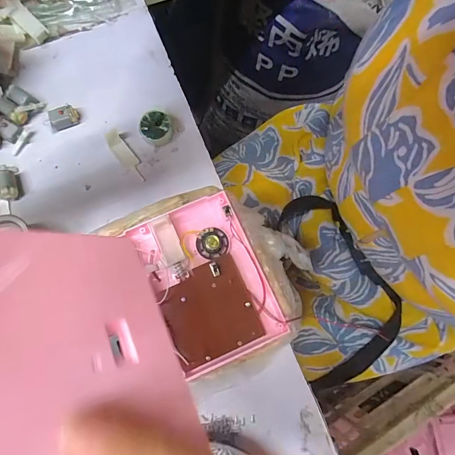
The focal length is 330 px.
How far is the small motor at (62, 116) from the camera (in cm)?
34.7
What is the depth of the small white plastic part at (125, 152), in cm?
34.6
